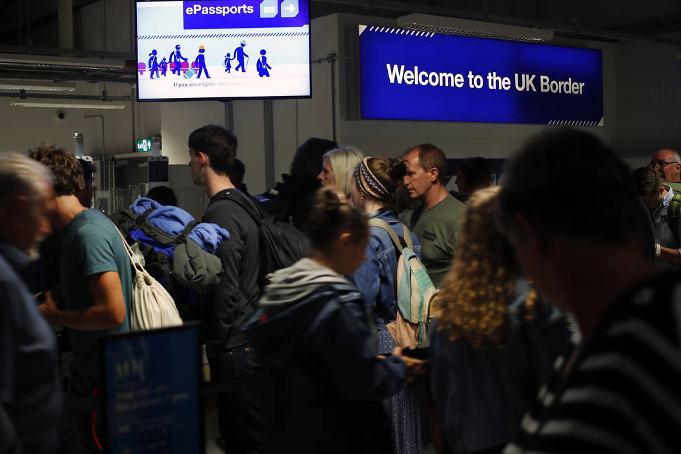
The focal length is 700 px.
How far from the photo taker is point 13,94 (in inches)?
719

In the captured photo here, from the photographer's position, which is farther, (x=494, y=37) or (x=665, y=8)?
(x=665, y=8)

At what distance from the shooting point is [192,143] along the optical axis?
3.28 m

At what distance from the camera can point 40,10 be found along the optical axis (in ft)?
57.7

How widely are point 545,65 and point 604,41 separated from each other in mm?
2353

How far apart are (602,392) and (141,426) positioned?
48.3 inches

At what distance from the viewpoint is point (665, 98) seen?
11.6 metres

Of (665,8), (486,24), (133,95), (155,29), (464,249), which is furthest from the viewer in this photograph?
(133,95)

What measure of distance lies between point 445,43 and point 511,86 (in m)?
1.25

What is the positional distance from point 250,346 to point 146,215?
769 millimetres

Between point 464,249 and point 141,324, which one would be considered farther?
point 141,324

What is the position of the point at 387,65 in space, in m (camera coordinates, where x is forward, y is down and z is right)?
(8.55, -1.97, 0.58)

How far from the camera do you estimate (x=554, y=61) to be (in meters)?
10.1

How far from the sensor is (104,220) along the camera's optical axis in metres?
2.49

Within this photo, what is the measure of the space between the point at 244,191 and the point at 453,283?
1918 mm

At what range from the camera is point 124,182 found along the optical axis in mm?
18484

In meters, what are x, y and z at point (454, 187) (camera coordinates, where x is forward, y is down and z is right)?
(9.09, -0.52, 1.48)

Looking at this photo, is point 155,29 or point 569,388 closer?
point 569,388

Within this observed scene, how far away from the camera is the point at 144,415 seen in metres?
1.65

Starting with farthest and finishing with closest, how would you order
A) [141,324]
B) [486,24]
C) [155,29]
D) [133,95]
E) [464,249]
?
[133,95] > [486,24] > [155,29] > [141,324] > [464,249]

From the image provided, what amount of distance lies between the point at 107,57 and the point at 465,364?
12749mm

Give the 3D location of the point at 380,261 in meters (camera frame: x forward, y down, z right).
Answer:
(2.96, 0.14, 0.17)

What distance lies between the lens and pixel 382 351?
3.01 metres
